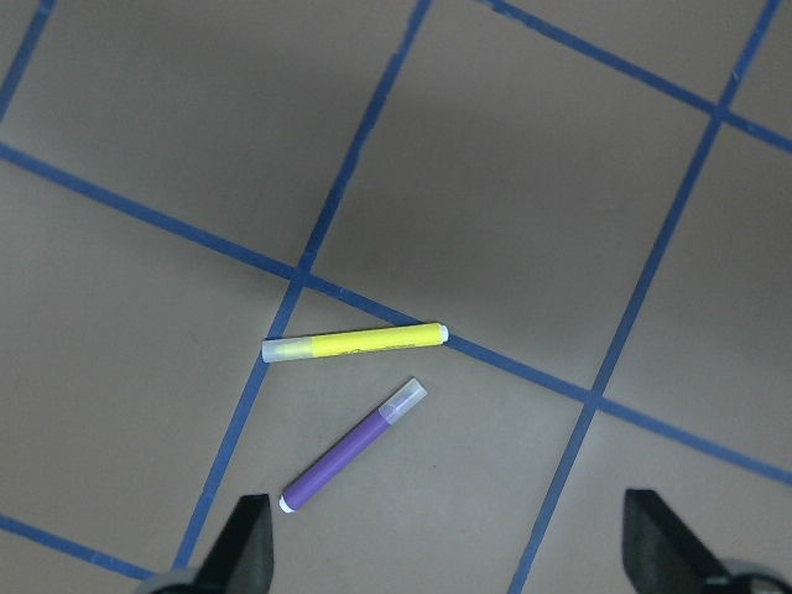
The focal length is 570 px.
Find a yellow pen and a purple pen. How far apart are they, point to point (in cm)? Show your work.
Yellow pen: pixel (425, 334), depth: about 39.8 cm
Purple pen: pixel (411, 392), depth: about 39.9 cm
Gap across the image: about 4.2 cm
Depth gap = 39.9 - 39.8 = 0.1 cm
Distance = sqrt(gap across the image^2 + depth gap^2) = sqrt(4.2^2 + 0.1^2) = 4.2 cm
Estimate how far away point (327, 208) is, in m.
0.397
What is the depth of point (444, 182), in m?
0.403
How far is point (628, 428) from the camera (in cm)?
41.4
